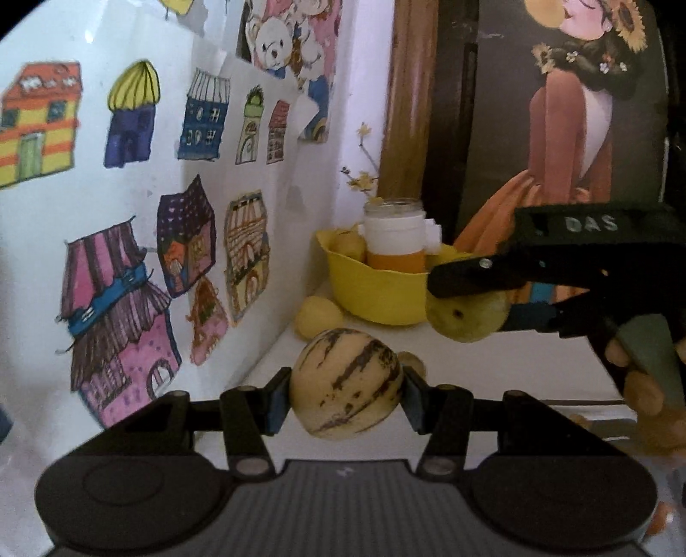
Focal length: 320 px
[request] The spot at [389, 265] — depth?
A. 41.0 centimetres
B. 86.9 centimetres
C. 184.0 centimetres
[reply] A
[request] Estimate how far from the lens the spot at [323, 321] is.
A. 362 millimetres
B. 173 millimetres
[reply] A
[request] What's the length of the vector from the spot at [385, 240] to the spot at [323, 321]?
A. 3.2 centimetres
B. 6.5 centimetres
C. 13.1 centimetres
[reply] C
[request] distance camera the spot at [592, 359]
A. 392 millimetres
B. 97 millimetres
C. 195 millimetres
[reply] A
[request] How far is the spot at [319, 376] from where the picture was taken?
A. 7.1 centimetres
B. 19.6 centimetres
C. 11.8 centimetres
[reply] C
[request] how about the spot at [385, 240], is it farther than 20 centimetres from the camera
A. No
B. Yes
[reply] B
